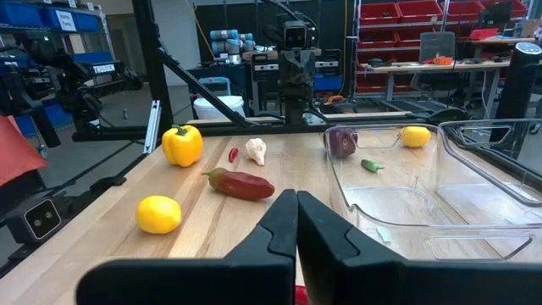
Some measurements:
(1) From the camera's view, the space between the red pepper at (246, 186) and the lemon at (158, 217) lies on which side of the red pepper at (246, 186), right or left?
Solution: left
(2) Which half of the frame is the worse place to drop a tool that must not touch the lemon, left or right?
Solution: left
